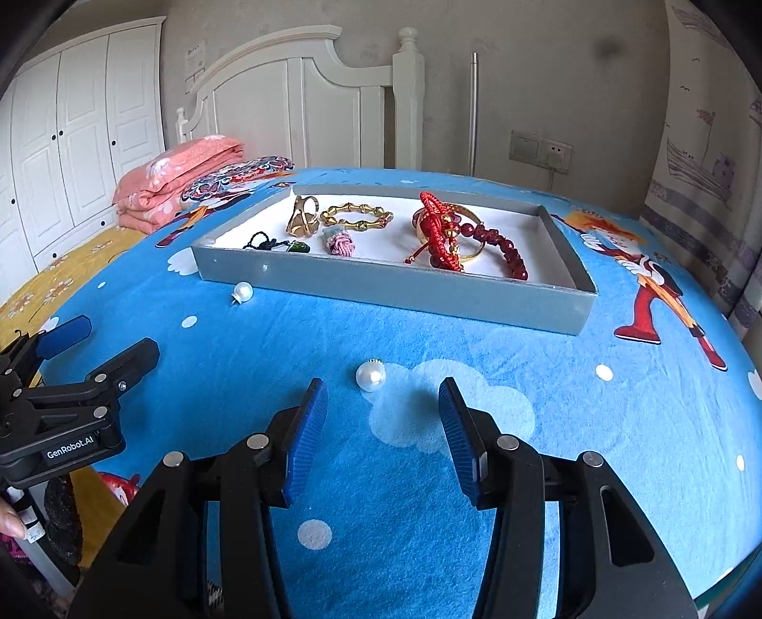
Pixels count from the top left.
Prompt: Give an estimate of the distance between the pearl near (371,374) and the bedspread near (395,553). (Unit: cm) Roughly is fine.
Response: 8 cm

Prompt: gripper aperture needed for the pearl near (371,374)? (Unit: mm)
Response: 14 mm

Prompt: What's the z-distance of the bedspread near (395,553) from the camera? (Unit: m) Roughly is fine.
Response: 0.08 m

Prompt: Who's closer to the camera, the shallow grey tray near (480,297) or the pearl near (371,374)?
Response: the pearl

